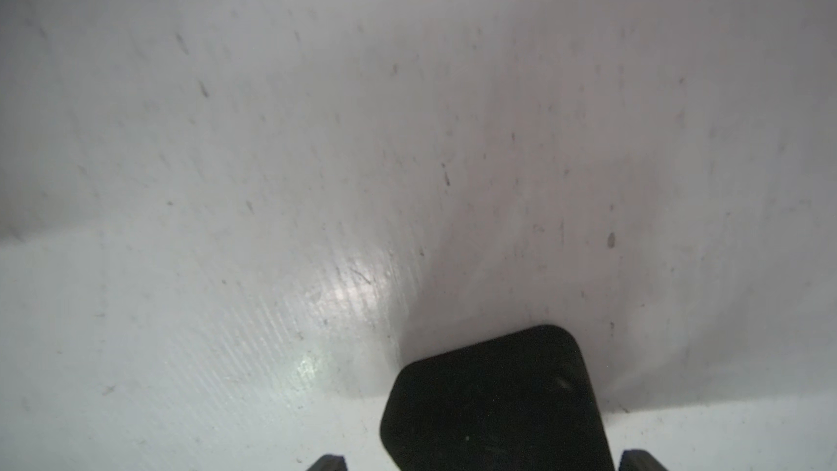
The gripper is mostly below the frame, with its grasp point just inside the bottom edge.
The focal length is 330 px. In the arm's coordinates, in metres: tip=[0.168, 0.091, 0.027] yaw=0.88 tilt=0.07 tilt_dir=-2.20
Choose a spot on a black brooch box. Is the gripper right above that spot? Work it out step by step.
Black brooch box: at (496, 427)
Spot straight below the gripper: (463, 464)
Offset right in the picture ≈ 0.008 m
Offset up in the picture ≈ 0.022 m
Picture right, in the arm's axes = (cos(yaw), sin(yaw)) = (cos(0.88), sin(0.88)) = (0.637, 0.771)
Picture up, in the arm's axes = (-sin(yaw), cos(yaw)) = (-0.771, 0.637)
Move = offset right × picture right + offset up × picture up = 0.008 × (0.637, 0.771) + 0.022 × (-0.771, 0.637) = (-0.012, 0.020) m
Goal = tip + move = (0.168, 0.091) + (-0.012, 0.020) = (0.156, 0.111) m
Length of the move = √((-0.012)² + 0.020²) = 0.023 m
Lined up (within 0.02 m)? 0.023 ≥ 0.02, so no
